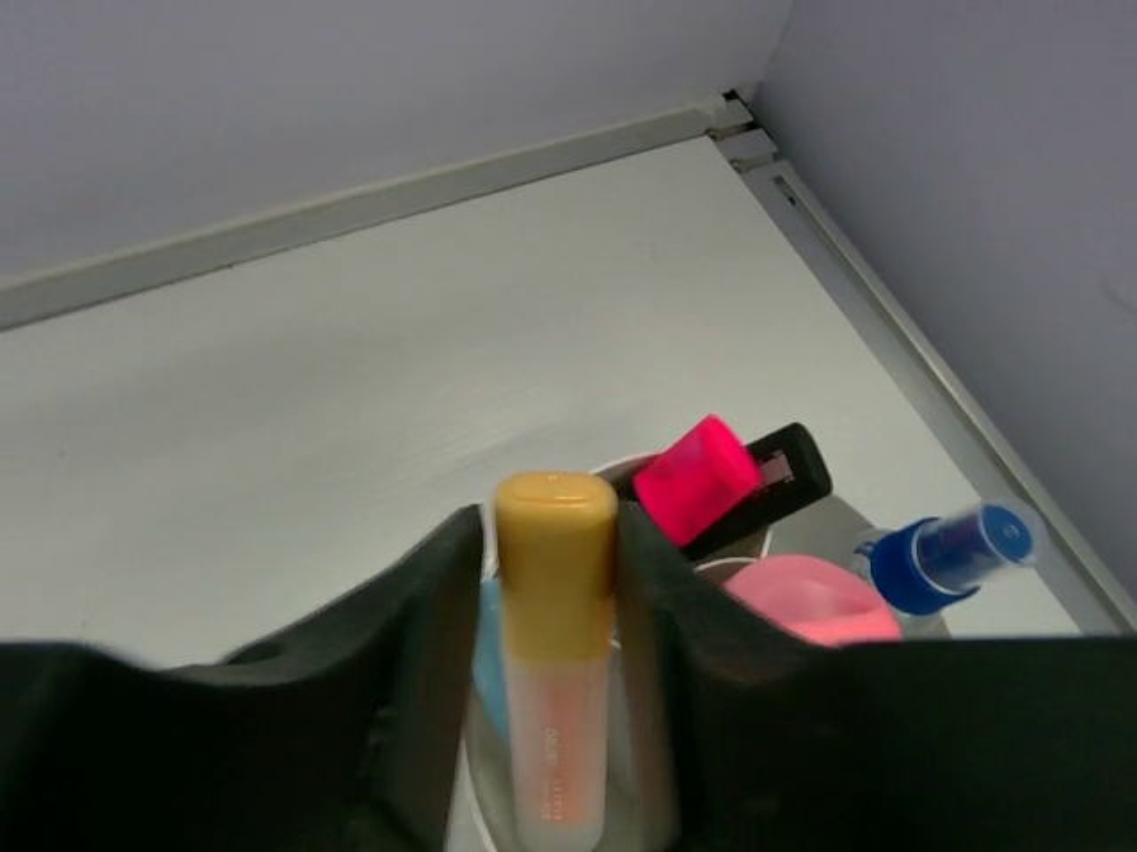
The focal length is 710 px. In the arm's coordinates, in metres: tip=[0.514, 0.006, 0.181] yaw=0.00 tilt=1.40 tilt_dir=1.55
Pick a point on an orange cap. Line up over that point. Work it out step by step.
Orange cap: at (555, 519)
Where the gripper would land: (547, 521)
Offset right in the picture ≈ 0.001 m
Offset up in the picture ≈ -0.007 m
Picture right, in the arm's axes = (cos(yaw), sin(yaw)) = (cos(0.00), sin(0.00)) = (1.000, 0.000)
Picture up, in the arm's axes = (-sin(yaw), cos(yaw)) = (0.000, 1.000)
Move = offset right × picture right + offset up × picture up = 0.001 × (1.000, 0.000) + (-0.007) × (0.000, 1.000) = (0.001, -0.007) m
Goal = tip + move = (0.514, 0.006) + (0.001, -0.007) = (0.515, -0.001) m
Length of the move = √(0.001² + (-0.007)²) = 0.007 m
Lined up already (within 0.02 m)? 0.007 < 0.02, so yes
